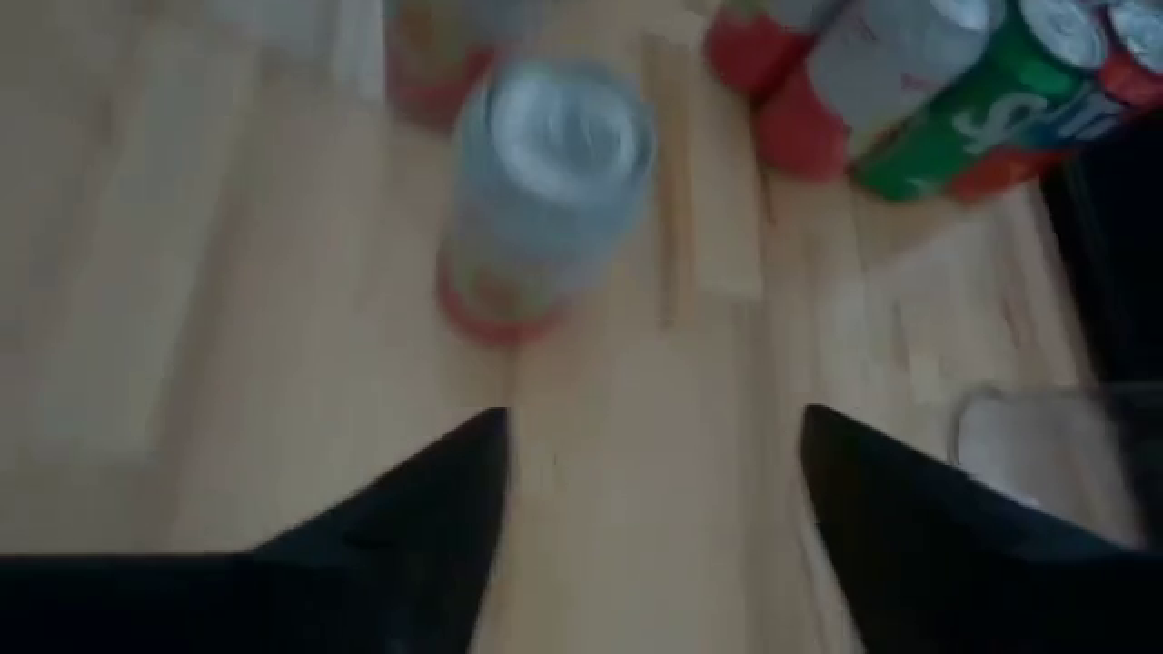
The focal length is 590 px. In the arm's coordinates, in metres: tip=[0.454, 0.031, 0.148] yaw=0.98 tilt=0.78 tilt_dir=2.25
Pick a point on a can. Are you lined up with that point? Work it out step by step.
Can: pixel (546, 182)
Where the gripper would land, going straight down: (510, 505)
Error right in the image: about -0.012 m, ignoring height (the point only appears right of the landing spot because of the viewpoint)
Error up in the image: about 0.082 m
Image right, in the arm's axes = (cos(yaw), sin(yaw)) = (cos(0.98), sin(0.98)) = (0.557, 0.830)
Image up, in the arm's axes = (-sin(yaw), cos(yaw)) = (-0.830, 0.557)
Move = error right * image right + error up * image up = -0.012 * (0.557, 0.830) + 0.082 * (-0.830, 0.557) = (-0.075, 0.036) m
Goal = tip + move = (0.454, 0.031) + (-0.075, 0.036) = (0.379, 0.067) m
Distance to move = sqrt((-0.075)^2 + 0.036^2) = 0.083 m
Lined up (within 0.02 m)? 0.083 >= 0.02, so no
